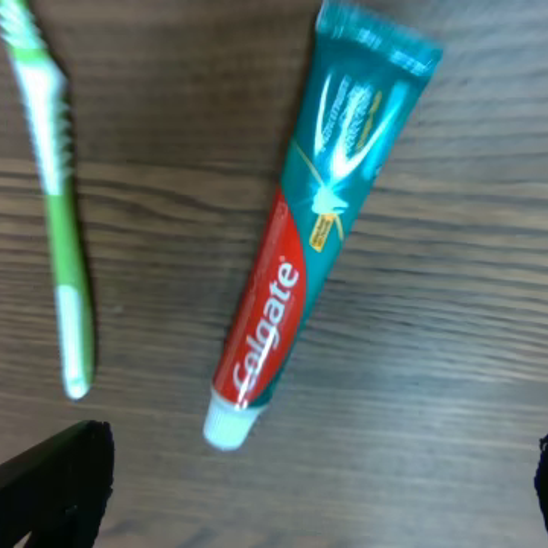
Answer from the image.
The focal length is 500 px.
jaw tips to the green toothbrush handle located at column 72, row 296 forward along the gripper's pointing direction (centimeters) = 7.6
end effector to the small red-and-teal toothpaste tube axial (centimeters) = 7.3
hand-cam up/down offset from the gripper axis to the small red-and-teal toothpaste tube (centimeters; count up as positive) = 6.6
hand lateral shift for the small red-and-teal toothpaste tube (centimeters; positive means right) = 1.4
